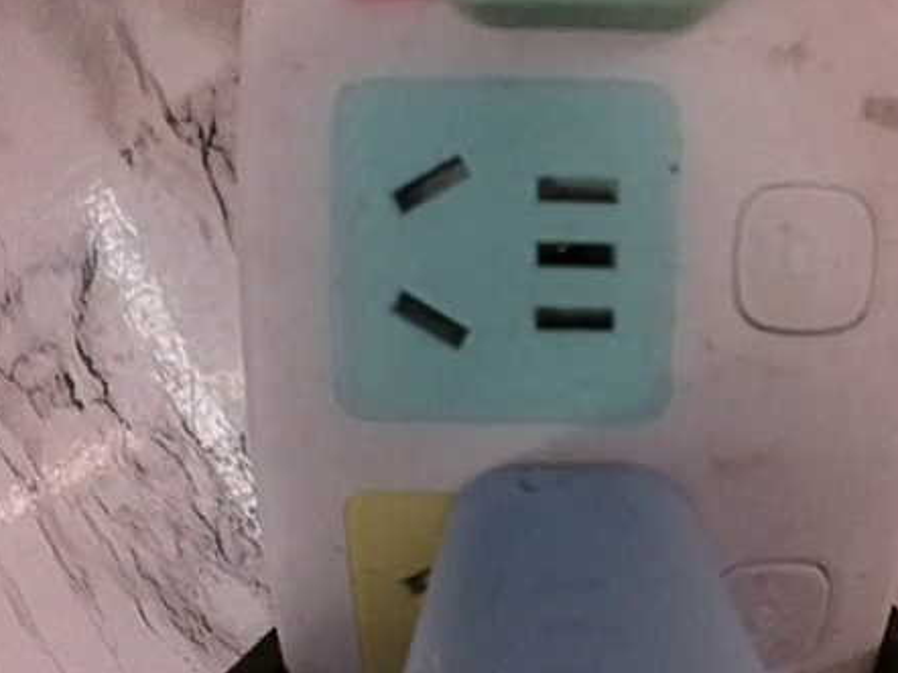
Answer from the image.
(1) If someone said the white power strip is to the right of the light blue socket near column 506, row 251 in this photo, would they be wrong?
[A] no
[B] yes
Solution: A
(2) If the white power strip were dragged vertically to the bottom of the photo, would the bottom-left quarter contain it?
[A] yes
[B] no
Solution: B
(3) If the yellow socket near column 387, row 582 is dragged toward the blue plug, which side of the yellow socket near column 387, row 582 leads, right or left?
[A] left
[B] right
Solution: B
